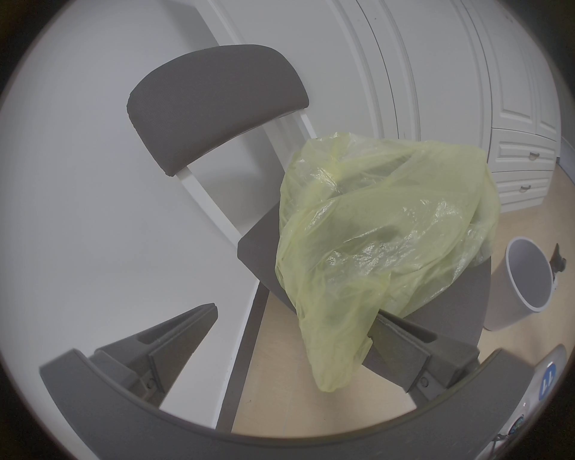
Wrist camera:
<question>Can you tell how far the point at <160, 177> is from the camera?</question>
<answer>It's 33.5cm away.</answer>
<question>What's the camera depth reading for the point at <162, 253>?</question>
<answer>About 33.6cm.</answer>
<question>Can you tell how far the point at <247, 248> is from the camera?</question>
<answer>Somewhere near 29.8cm.</answer>
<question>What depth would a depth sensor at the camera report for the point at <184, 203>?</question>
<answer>40.2cm from the camera.</answer>
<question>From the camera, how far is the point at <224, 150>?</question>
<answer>Roughly 54.1cm.</answer>
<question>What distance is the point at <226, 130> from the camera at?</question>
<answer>Its depth is about 23.0cm.</answer>
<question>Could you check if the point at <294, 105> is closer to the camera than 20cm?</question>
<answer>no</answer>
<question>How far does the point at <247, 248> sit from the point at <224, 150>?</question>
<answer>My estimate is 45.4cm.</answer>
